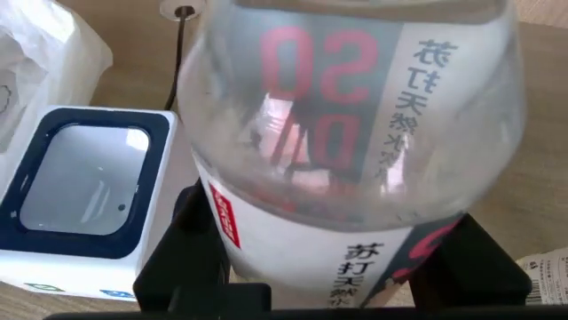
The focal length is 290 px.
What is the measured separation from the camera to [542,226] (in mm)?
225

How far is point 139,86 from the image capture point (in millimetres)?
283

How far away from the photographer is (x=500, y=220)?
22.7 cm

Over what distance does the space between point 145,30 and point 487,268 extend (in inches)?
15.10

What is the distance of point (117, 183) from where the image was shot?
17.0cm

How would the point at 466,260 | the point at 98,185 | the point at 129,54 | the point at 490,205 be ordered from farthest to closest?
the point at 129,54, the point at 490,205, the point at 98,185, the point at 466,260

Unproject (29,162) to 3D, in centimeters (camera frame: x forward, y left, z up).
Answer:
(17.4, 15.3, -0.3)

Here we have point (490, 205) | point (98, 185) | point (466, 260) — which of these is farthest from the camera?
point (490, 205)

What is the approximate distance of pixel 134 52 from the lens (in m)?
0.313

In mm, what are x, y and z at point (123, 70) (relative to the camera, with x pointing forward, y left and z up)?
(293, 162, 89)

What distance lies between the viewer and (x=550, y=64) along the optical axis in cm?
32.2

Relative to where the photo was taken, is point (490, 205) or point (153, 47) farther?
point (153, 47)

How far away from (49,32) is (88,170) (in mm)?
148

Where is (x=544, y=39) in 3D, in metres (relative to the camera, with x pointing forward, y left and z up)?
(0.316, -0.290, 0.130)

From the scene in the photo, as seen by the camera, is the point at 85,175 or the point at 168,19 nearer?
the point at 85,175

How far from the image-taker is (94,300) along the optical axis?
0.188 meters

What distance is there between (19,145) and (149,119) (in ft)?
0.267

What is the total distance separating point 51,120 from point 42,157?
27 mm

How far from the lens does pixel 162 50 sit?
0.317m

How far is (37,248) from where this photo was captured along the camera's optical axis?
151mm

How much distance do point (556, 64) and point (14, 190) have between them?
50.4cm

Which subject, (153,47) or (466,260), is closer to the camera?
(466,260)

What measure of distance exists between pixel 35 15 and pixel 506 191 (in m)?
0.419
